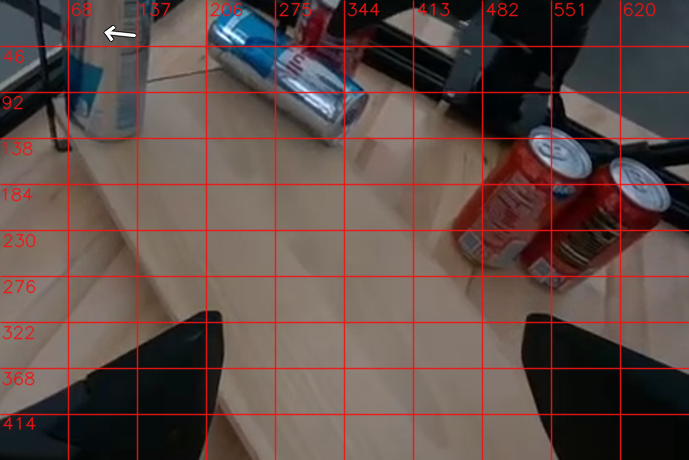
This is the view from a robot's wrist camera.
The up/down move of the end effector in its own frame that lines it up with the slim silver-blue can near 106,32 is 6.5 centimeters up.
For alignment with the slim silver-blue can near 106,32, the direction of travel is left.
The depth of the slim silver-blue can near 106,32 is 32.3 centimeters.
